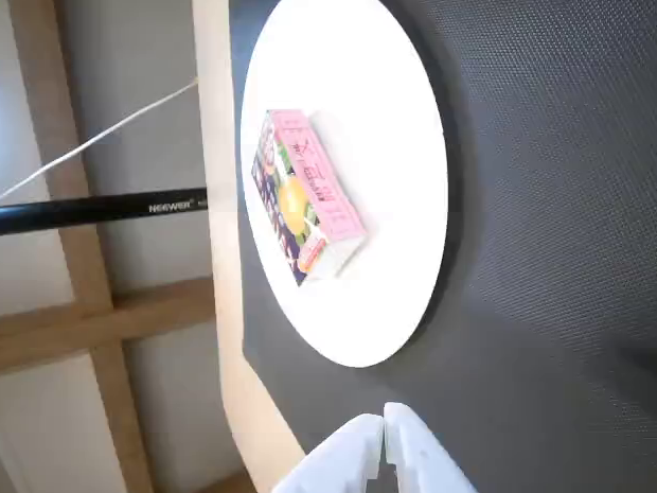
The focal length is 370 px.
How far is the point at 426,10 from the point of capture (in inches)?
4.88

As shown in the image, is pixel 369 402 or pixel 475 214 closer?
pixel 475 214

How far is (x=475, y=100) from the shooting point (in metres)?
0.118

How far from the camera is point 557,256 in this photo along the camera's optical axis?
0.109 m

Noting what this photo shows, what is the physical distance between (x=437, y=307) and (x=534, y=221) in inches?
1.83

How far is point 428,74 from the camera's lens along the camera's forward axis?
127mm

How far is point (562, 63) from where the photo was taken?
0.100m

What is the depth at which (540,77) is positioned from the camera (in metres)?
0.104

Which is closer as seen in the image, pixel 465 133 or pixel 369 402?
pixel 465 133

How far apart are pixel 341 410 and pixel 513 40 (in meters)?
0.182

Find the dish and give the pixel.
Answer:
(390, 109)

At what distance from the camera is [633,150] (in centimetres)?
9.2

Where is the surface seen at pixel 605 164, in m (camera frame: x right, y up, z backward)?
(0.067, 0.020, -0.097)

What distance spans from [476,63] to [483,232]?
0.164 feet

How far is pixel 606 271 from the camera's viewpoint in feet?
0.331

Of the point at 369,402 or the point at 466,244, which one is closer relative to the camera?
the point at 466,244

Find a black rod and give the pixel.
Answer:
(93,211)

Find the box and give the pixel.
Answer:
(303, 198)

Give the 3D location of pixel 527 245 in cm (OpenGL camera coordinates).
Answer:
(5.8, 0.0, -11.4)
